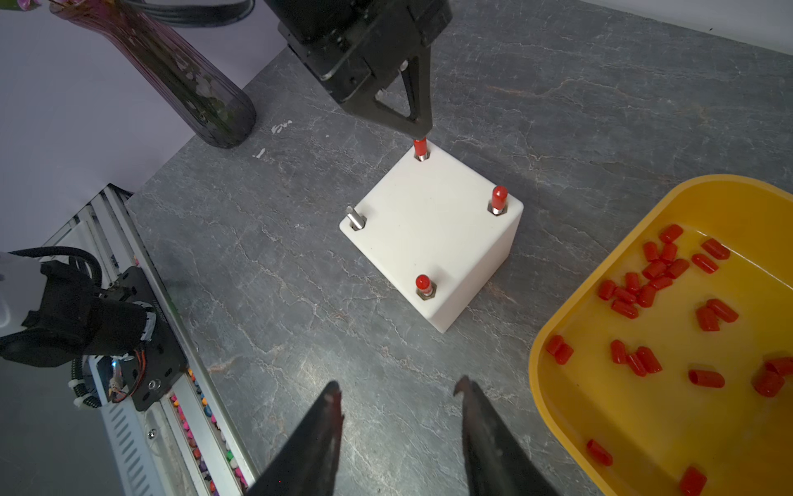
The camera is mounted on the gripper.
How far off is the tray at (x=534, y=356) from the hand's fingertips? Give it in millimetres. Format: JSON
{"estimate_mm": 156}
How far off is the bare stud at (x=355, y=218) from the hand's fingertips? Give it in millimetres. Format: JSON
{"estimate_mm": 151}
